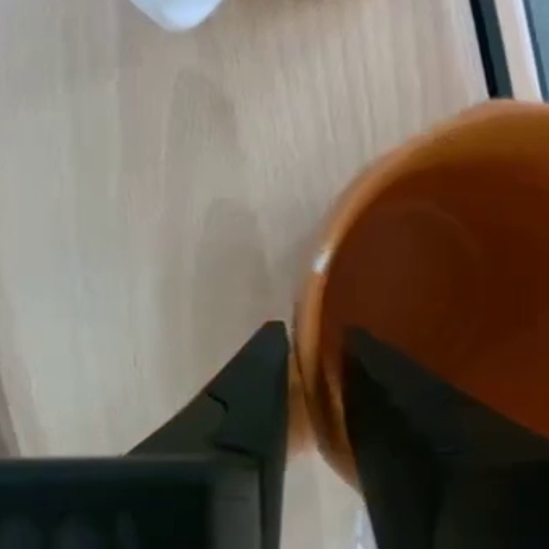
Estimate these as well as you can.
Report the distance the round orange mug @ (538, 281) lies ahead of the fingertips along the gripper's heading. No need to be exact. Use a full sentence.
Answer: The approach depth from the fingertips to the round orange mug @ (538, 281) is about 41 mm.
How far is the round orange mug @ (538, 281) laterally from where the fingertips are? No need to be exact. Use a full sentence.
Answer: Relative to the jaws, the side-to-side position of the round orange mug @ (538, 281) is 64 mm to the right.
